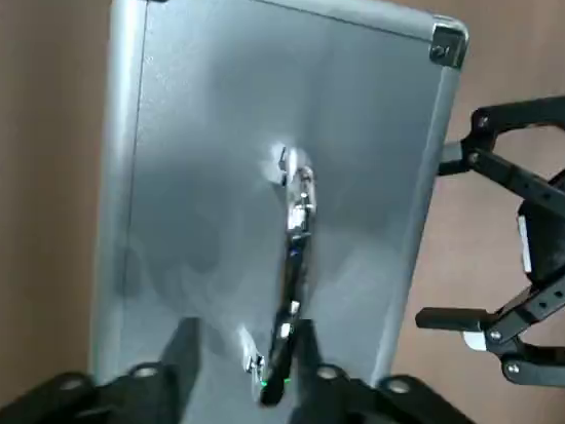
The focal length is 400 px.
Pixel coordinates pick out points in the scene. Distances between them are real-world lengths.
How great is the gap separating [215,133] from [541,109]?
154 mm

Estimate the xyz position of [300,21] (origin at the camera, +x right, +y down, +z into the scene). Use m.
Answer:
(0.007, -0.073, 0.152)

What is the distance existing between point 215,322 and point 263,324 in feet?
0.075

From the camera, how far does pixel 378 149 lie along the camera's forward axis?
6.92 inches

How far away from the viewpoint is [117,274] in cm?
15.6

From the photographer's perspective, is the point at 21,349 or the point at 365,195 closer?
the point at 365,195

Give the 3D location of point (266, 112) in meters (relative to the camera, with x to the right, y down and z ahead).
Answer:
(-0.006, -0.038, 0.151)

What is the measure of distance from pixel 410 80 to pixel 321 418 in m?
0.139

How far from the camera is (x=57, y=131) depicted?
0.286 meters

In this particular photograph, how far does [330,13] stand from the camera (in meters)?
0.155

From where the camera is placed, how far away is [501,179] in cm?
19.6

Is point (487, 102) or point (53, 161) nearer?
point (53, 161)

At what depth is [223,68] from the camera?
14.8 cm

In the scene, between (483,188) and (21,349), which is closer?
(21,349)

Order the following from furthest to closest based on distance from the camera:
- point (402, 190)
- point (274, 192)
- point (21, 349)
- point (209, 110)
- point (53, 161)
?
point (21, 349)
point (53, 161)
point (402, 190)
point (274, 192)
point (209, 110)

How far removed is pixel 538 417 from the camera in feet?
1.560

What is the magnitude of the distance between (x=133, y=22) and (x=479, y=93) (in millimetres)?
323

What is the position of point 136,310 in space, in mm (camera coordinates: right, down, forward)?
(-60, 41, 162)

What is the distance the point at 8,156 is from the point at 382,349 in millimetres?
285

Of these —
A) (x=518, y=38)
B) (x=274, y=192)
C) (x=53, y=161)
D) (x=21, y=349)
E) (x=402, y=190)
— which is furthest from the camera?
(x=518, y=38)

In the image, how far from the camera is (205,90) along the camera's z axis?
147 mm

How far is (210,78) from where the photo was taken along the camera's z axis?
0.485ft

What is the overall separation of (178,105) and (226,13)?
0.129 feet
